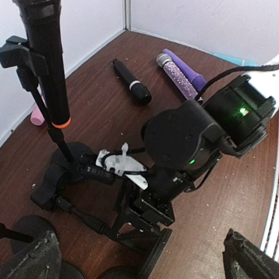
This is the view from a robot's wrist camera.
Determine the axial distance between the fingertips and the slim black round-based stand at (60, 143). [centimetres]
26.8 centimetres more.

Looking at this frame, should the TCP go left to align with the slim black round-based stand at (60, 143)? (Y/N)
Y.

